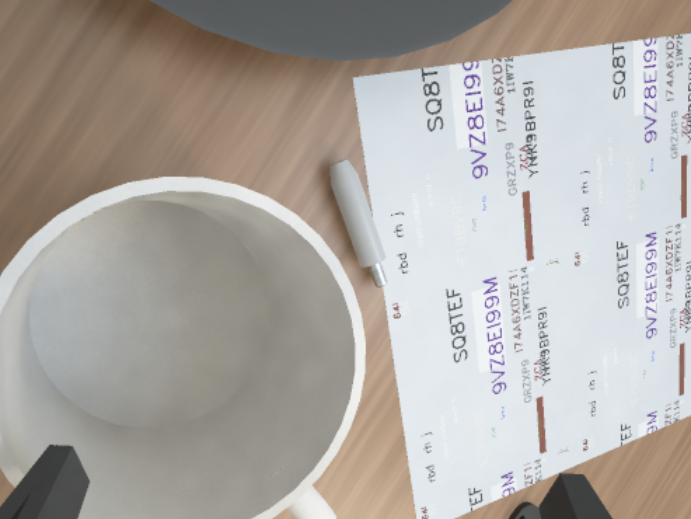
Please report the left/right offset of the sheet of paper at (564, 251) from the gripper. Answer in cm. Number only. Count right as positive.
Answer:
+11.6
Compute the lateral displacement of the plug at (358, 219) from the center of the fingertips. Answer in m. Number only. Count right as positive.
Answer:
+0.012
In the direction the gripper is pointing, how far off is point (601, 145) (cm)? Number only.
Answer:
19.9
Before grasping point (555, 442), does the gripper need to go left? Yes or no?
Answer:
No.
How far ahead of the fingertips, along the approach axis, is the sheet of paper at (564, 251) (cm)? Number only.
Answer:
16.6
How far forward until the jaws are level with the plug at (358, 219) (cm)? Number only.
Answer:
12.5
